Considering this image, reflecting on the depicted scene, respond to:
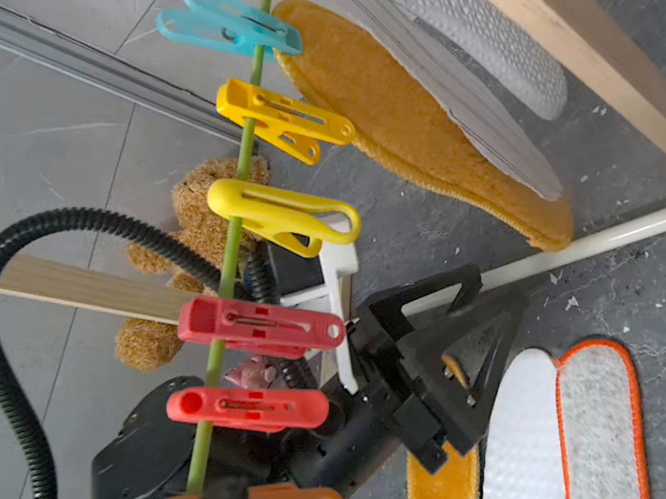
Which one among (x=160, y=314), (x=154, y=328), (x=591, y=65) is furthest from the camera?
(x=154, y=328)

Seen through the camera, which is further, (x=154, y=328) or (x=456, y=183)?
(x=154, y=328)

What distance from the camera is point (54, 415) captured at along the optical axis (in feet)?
2.662

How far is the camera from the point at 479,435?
29.6 centimetres

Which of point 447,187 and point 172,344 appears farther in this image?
point 172,344

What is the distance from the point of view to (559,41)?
0.161 metres

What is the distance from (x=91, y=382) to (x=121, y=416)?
0.058 metres

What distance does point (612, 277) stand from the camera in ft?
1.117

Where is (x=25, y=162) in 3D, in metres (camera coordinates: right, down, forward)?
(-0.392, -0.114, 0.841)

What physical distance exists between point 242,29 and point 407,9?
0.343 ft

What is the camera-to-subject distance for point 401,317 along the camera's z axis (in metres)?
0.347

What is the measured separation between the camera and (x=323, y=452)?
1.003ft

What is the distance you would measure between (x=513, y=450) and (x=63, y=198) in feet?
2.327

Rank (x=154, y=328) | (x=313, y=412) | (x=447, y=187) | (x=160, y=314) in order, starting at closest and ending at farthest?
(x=313, y=412), (x=447, y=187), (x=160, y=314), (x=154, y=328)

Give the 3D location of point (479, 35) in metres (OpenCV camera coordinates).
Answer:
(0.090, -0.124, 0.315)

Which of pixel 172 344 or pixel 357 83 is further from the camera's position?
pixel 172 344

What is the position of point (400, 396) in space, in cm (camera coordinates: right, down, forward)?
(3.9, 7.4, 30.1)

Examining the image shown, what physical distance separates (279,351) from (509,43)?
0.231m

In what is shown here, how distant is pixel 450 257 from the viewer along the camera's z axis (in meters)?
0.486

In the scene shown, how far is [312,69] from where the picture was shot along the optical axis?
0.822 feet

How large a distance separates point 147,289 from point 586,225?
363 millimetres

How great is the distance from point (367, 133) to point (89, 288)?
1.020ft

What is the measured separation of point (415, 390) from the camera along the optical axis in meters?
0.297
